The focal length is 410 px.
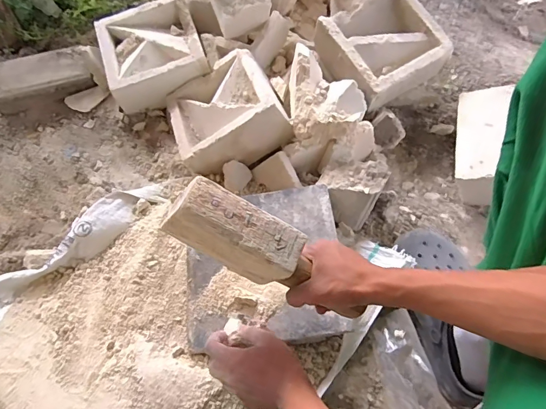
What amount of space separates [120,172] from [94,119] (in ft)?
0.497

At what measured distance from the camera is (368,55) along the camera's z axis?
0.793 m

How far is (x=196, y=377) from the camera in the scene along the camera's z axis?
0.565 m

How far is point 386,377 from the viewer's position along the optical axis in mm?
617

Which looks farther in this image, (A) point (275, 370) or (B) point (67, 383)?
(B) point (67, 383)

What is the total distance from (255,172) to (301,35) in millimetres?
416

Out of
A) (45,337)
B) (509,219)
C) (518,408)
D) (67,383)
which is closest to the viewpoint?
(518,408)

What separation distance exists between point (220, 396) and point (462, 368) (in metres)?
0.339

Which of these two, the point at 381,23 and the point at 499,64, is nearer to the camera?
the point at 381,23

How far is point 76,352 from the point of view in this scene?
0.598m

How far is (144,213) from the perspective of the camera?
73.2 centimetres

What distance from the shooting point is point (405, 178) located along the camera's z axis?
80.4 centimetres

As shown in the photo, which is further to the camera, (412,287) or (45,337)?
(45,337)

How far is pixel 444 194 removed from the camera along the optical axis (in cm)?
78.8

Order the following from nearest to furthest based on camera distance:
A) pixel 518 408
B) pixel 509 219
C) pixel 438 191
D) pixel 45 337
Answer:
pixel 518 408 → pixel 509 219 → pixel 45 337 → pixel 438 191

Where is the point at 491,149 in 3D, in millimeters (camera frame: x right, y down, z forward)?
(385, -97, 718)

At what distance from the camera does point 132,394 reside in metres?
0.551

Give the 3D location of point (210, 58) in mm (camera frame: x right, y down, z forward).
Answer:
(-135, -319, 886)

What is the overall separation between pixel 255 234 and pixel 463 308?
0.689 feet

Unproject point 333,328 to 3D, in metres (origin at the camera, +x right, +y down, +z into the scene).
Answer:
(0.087, 0.177, 0.579)

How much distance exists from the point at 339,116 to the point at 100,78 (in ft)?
1.661

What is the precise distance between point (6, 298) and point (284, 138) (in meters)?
0.549

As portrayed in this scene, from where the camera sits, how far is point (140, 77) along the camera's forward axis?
0.794 meters
